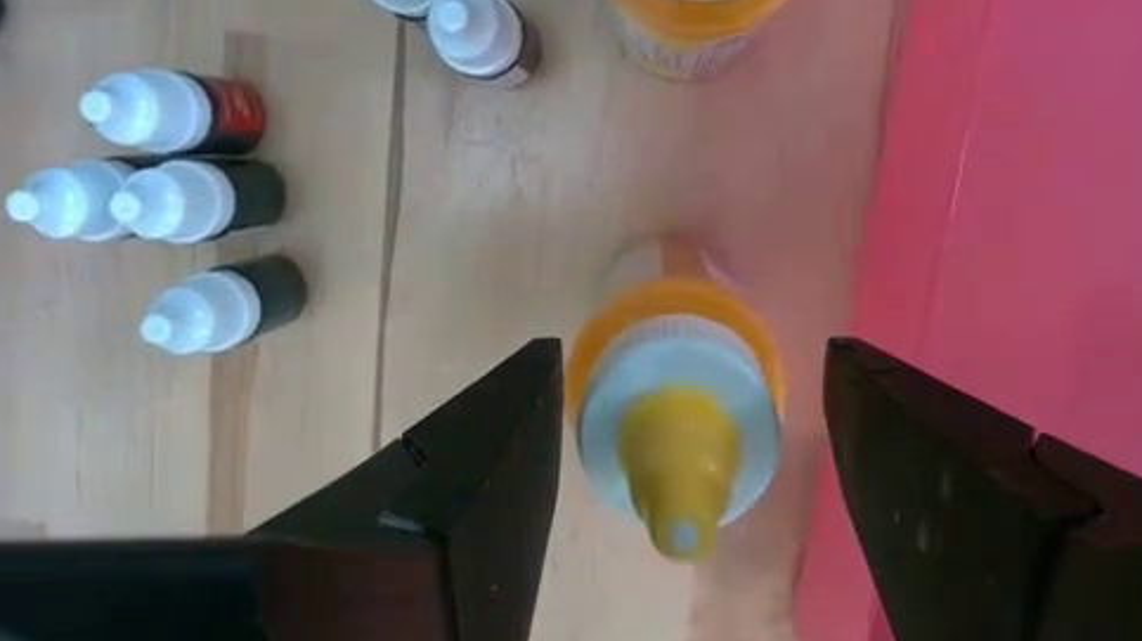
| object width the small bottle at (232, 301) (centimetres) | 1.7 |
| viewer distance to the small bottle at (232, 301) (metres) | 0.165 |
